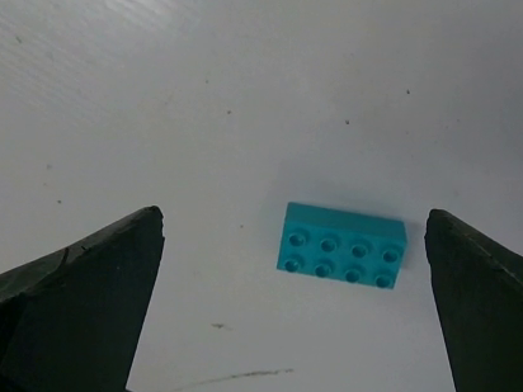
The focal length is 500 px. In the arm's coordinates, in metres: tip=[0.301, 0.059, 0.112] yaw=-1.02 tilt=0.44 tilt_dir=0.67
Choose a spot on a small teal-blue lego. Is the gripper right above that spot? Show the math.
Small teal-blue lego: pixel (352, 248)
Where the gripper would land: (312, 104)
Offset right in the image ≈ 0.021 m
Offset up in the image ≈ -0.069 m
Image right, in the arm's axes = (cos(yaw), sin(yaw)) = (cos(-1.02), sin(-1.02)) = (0.523, -0.852)
Image up, in the arm's axes = (-sin(yaw), cos(yaw)) = (0.852, 0.523)
Move = offset right · image right + offset up · image up = 0.021 · (0.523, -0.852) + (-0.069) · (0.852, 0.523) = (-0.048, -0.054) m
Goal = tip + move = (0.301, 0.059) + (-0.048, -0.054) = (0.253, 0.005) m
Length of the move = √((-0.048)² + (-0.054)²) = 0.072 m
Lined up (within 0.02 m)? 0.072 ≥ 0.02, so no
